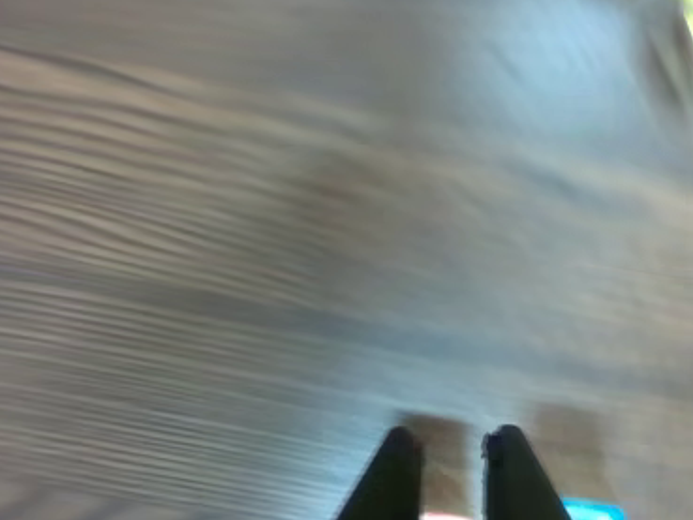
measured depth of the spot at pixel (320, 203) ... 21 cm.
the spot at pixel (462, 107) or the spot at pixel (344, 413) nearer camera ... The spot at pixel (462, 107).
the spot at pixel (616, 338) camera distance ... 21 cm.
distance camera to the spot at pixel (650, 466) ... 22 cm.
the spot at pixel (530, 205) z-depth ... 20 cm.
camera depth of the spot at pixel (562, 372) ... 22 cm.
